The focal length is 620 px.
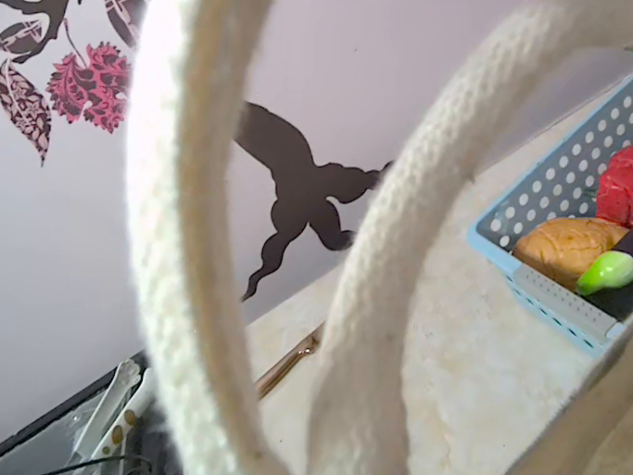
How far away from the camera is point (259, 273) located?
0.736 meters

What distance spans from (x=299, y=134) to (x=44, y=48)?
0.835 ft

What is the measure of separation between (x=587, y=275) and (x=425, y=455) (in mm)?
166

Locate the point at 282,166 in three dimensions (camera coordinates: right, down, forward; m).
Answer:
(-0.037, -0.075, 0.678)

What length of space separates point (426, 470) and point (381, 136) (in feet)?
1.139

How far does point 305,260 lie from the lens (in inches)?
29.04

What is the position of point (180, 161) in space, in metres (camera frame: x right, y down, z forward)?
(-0.016, -0.008, 0.073)

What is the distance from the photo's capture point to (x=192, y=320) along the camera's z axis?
80 millimetres

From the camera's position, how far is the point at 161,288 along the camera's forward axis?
7.9cm

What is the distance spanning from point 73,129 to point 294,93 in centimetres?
21.9

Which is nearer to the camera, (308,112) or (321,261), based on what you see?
(308,112)

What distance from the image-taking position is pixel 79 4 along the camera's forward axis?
0.566 metres

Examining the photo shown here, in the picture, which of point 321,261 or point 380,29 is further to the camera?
point 321,261

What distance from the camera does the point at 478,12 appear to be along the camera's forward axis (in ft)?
2.070

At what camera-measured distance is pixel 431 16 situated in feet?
2.050

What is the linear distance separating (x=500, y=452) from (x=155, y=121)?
0.411 metres

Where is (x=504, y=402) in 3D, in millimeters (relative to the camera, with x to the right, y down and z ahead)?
(135, 108, 450)

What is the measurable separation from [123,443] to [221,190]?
614 mm

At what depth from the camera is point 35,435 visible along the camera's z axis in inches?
29.99

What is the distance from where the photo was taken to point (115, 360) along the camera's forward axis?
2.485 feet
